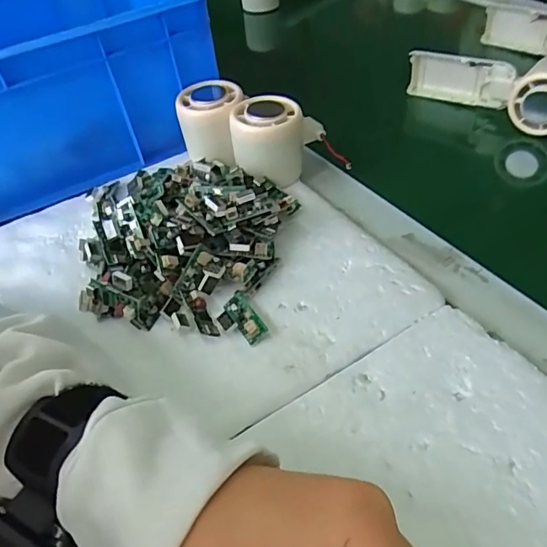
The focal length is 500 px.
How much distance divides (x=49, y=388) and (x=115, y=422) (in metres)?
0.04

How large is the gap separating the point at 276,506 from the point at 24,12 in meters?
0.55

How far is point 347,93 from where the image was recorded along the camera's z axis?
0.83 m

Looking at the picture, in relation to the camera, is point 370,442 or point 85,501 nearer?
point 85,501

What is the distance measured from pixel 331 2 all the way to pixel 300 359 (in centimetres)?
68.8

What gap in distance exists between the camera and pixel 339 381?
0.918 feet

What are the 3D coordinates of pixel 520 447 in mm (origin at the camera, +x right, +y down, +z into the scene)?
(121, 86, 241)

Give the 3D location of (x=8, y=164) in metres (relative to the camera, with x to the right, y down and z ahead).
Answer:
(-0.215, -0.087, 0.413)

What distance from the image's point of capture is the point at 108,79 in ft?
1.31

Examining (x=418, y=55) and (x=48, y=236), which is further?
(x=418, y=55)

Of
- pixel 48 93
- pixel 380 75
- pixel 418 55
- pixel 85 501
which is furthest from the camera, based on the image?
pixel 380 75

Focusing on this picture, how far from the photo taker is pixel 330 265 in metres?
0.34

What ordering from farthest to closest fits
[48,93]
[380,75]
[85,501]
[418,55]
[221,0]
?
[380,75] > [221,0] > [418,55] > [48,93] > [85,501]

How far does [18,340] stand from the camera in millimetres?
229

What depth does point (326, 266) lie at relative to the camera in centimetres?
33.9

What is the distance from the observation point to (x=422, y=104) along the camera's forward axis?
0.54 m

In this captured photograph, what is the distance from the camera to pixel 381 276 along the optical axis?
32.9 cm

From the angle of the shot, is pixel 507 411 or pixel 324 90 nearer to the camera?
pixel 507 411

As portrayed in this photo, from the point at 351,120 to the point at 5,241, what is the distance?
23.87 inches

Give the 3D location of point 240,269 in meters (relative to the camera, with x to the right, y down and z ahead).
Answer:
(-0.021, -0.002, 0.319)

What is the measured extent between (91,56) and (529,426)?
373mm

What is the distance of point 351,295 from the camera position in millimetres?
321

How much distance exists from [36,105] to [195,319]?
0.21 meters
